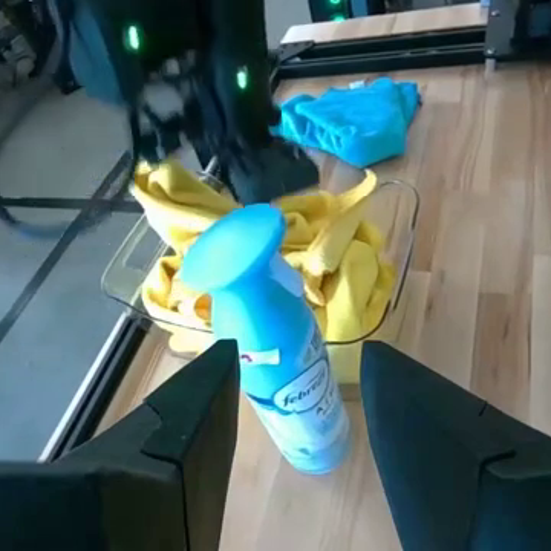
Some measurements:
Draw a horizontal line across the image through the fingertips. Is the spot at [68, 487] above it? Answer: no
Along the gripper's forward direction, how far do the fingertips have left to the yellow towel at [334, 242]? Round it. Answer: approx. 26 centimetres
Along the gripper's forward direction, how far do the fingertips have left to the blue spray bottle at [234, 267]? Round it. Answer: approx. 11 centimetres
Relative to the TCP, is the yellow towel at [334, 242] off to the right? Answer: yes
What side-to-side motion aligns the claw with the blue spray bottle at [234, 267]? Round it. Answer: left 2 centimetres
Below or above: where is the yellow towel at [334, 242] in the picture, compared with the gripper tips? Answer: above
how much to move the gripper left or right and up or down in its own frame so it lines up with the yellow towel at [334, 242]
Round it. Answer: right 4 centimetres / down 5 centimetres
